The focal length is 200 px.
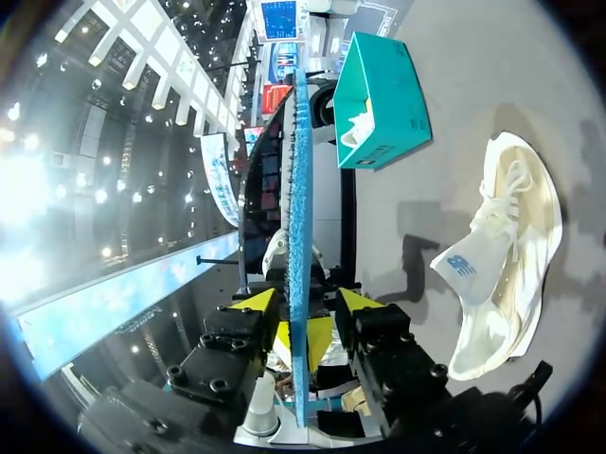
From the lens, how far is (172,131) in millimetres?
5002

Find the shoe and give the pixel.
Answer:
(503, 255)

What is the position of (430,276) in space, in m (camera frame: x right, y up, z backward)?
(0.270, -0.129, -0.367)

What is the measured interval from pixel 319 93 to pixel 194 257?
627.8 cm

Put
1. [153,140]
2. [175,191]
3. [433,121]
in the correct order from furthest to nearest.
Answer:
[175,191]
[153,140]
[433,121]

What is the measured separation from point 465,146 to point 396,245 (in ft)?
1.19

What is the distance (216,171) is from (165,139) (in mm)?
2119

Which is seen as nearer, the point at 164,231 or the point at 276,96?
the point at 164,231

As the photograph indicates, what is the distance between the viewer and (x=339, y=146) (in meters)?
0.68

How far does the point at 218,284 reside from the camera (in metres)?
6.61

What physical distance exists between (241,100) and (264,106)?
1.73m

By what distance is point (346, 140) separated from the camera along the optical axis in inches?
23.54

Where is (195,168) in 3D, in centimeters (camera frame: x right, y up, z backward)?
(-395.1, 173.8, -618.8)

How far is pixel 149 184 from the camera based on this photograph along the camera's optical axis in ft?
14.33

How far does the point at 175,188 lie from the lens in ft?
17.86

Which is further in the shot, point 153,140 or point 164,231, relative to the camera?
point 164,231

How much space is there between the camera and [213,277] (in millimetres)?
6557

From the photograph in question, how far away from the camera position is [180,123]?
5.24 metres
